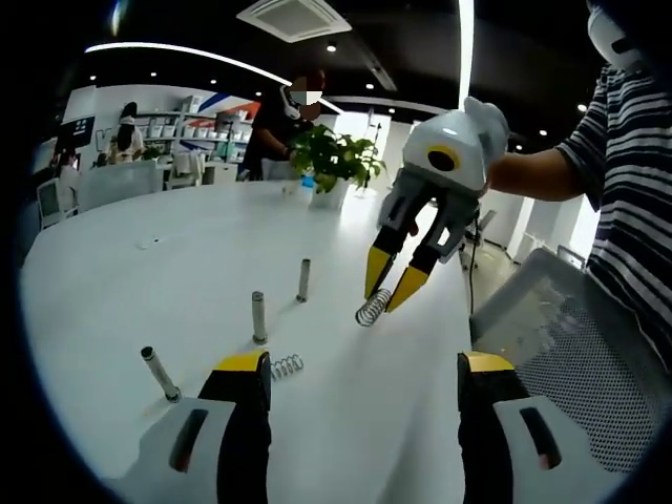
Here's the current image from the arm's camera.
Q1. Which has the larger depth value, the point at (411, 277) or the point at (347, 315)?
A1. the point at (347, 315)

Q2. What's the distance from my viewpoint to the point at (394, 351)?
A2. around 23.9 centimetres

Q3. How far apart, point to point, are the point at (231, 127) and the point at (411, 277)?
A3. around 430.4 centimetres

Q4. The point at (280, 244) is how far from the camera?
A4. around 44.4 centimetres

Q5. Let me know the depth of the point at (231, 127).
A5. around 300.9 centimetres

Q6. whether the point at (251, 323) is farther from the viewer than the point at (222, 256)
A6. nope

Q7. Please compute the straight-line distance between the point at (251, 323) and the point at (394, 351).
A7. around 16.7 centimetres

